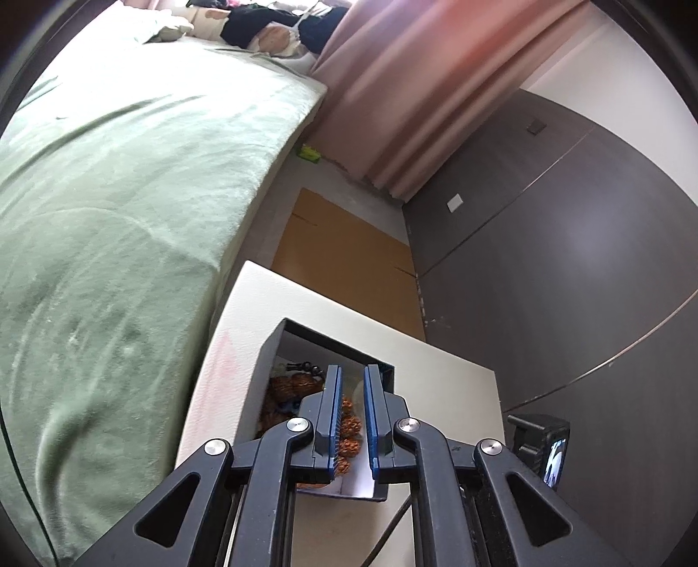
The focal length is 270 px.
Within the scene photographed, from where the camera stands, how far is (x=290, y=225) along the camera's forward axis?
1017mm

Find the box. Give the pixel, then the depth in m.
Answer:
(332, 345), 0.209 m

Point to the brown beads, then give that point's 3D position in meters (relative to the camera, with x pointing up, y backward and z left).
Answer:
(349, 428), at (-0.096, -0.191, 0.001)

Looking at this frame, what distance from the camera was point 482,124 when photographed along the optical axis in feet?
3.884

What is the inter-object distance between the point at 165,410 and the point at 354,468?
0.517 feet

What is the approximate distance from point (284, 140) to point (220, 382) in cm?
50.6

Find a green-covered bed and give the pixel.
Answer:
(109, 196)

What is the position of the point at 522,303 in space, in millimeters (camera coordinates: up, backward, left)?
(0, -753, -563)

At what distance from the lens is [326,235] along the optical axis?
43.62 inches

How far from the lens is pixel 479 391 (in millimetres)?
378

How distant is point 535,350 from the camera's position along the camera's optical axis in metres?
0.656

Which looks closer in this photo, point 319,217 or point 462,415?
point 462,415

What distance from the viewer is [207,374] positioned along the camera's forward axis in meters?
0.186

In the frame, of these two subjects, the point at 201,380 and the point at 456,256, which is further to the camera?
the point at 456,256

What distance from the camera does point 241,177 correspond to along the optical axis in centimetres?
33.7

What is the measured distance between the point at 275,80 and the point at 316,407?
1.067 m

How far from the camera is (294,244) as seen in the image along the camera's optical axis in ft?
3.196

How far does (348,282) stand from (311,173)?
71.8 cm

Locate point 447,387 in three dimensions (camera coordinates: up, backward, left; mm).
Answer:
(-117, -343, -133)
